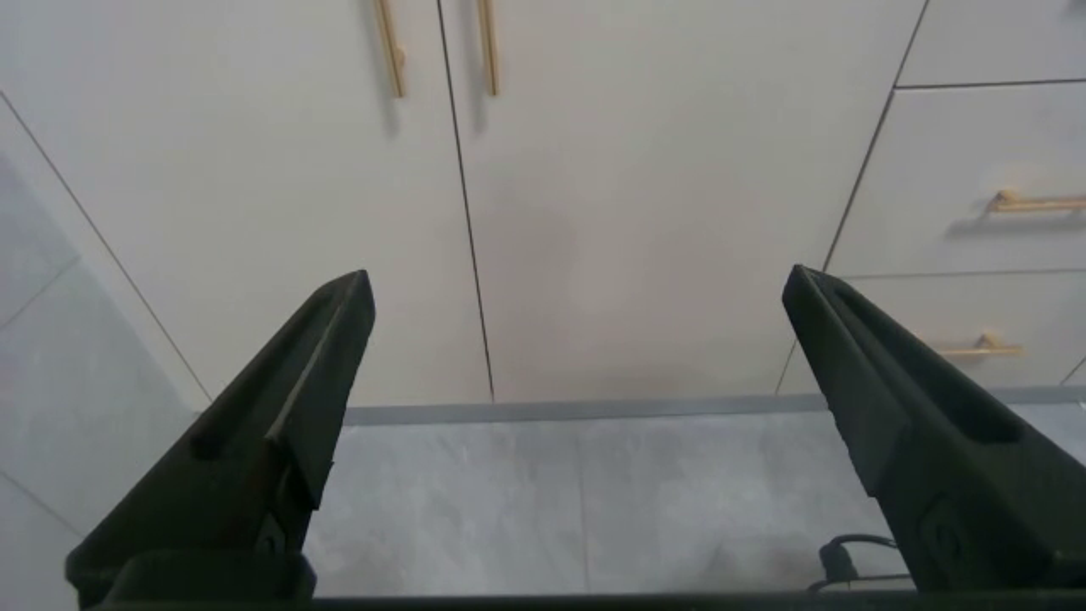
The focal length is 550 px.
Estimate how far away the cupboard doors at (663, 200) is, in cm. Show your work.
Physical size ≈ 38.3 cm
Edge pixels: (472, 200), (845, 200)
Apparent size = 845 − 472 = 373 px
Distance = focal length × physical size / apparent size = 550 × 38.3 / 373 = 56.5 cm
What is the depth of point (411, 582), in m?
0.701
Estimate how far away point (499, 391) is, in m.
0.749
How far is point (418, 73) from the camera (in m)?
0.468
